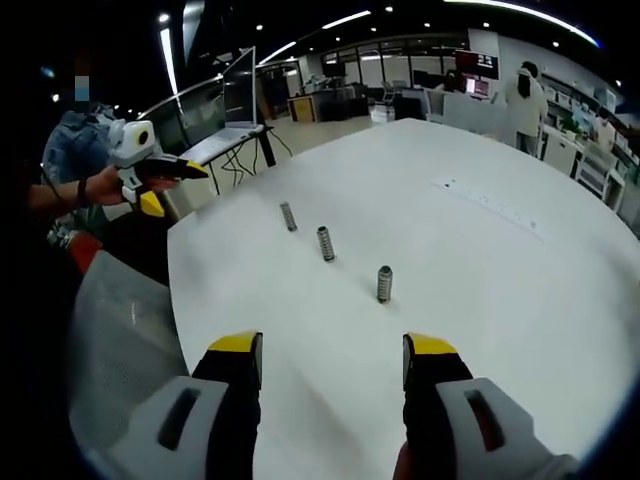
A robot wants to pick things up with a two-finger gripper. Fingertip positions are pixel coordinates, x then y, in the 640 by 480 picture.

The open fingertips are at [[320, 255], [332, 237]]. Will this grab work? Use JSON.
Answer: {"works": true}

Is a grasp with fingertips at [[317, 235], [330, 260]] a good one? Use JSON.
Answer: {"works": true}

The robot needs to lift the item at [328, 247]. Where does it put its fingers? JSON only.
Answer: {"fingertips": [[322, 261], [330, 233]]}

